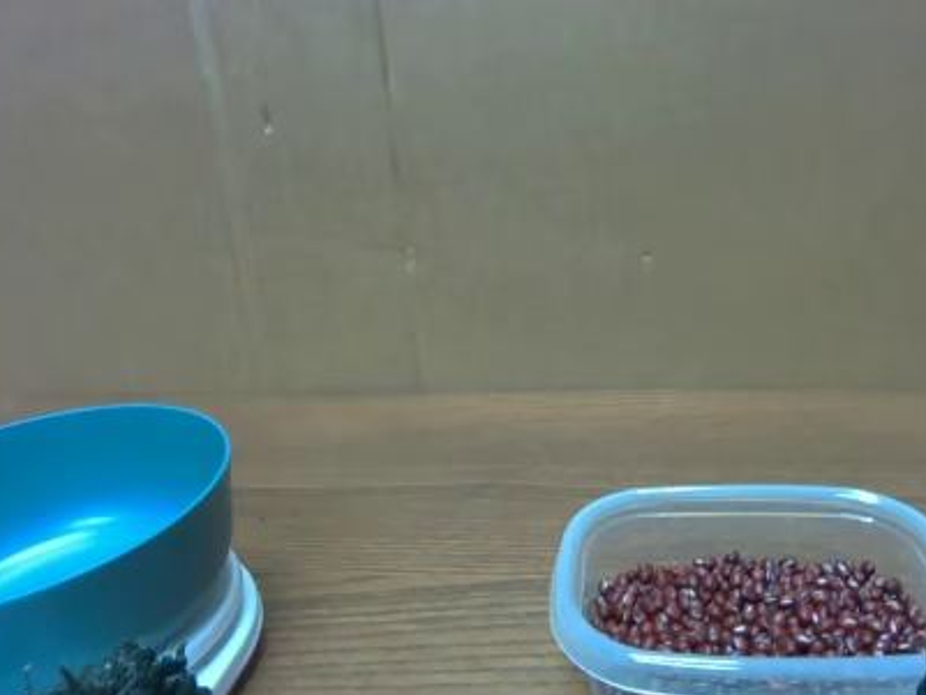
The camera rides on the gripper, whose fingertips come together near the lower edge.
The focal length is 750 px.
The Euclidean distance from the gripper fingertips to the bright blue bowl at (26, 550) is 15.1 in.
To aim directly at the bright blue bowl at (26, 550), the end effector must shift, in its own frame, down.
